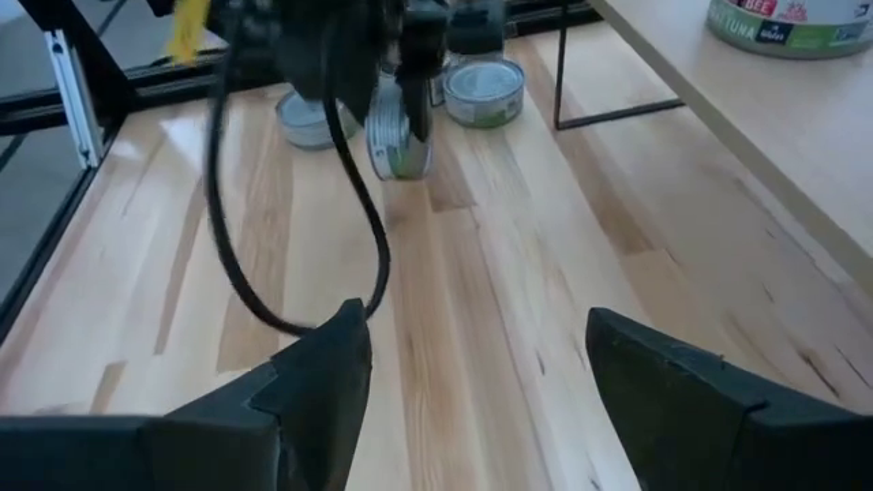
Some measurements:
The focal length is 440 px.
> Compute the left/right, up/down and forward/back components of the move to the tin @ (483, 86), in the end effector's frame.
0.031 m to the right, then 0.054 m up, then 0.393 m forward.
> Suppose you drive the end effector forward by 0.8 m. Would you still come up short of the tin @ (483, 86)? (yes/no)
No.
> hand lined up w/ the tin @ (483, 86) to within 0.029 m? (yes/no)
No.
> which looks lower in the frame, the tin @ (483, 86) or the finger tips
The finger tips.
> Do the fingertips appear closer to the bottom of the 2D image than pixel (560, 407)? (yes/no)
No.
